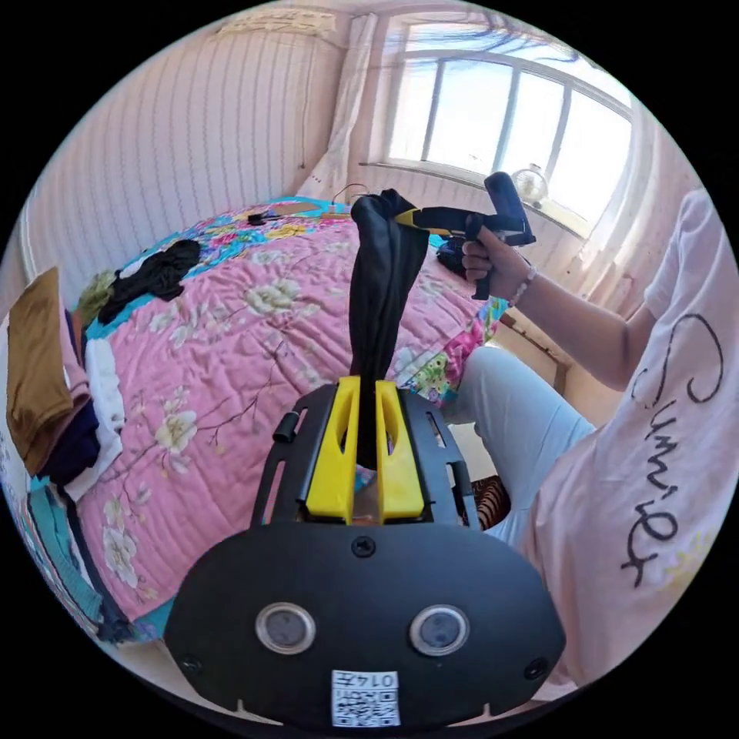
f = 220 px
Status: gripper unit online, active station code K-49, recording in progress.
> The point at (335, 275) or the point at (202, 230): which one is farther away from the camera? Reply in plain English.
The point at (202, 230) is further.
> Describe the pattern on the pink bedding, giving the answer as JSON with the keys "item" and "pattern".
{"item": "pink bedding", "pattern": "pale flowers on branches"}
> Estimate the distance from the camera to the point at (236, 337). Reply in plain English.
Its depth is about 51.2 cm.
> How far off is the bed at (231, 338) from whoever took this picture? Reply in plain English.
The bed at (231, 338) sits about 51.1 cm away.
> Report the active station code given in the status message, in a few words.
K-49
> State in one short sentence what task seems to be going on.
Someone is handling a black garment with hand-held grippers, seemingly to fold it.
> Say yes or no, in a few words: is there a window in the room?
Yes, there is a window.
